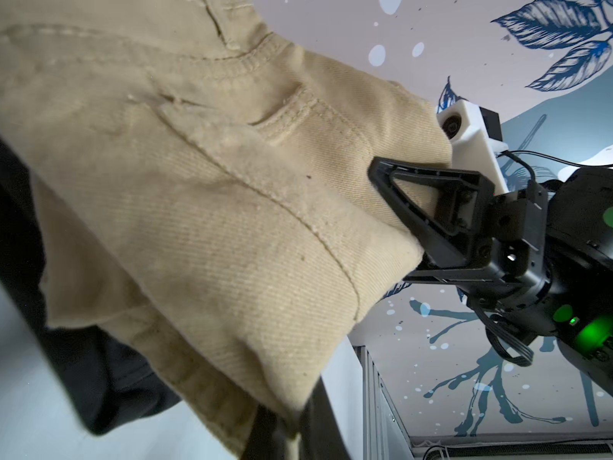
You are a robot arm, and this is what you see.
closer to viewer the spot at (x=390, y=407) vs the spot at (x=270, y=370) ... The spot at (x=270, y=370)
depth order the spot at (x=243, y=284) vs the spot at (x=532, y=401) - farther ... The spot at (x=532, y=401)
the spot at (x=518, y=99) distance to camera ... 34.8 cm
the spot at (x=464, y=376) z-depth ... 53.3 cm
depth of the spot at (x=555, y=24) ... 31.4 cm
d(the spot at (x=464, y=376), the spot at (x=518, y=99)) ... 46.8 cm
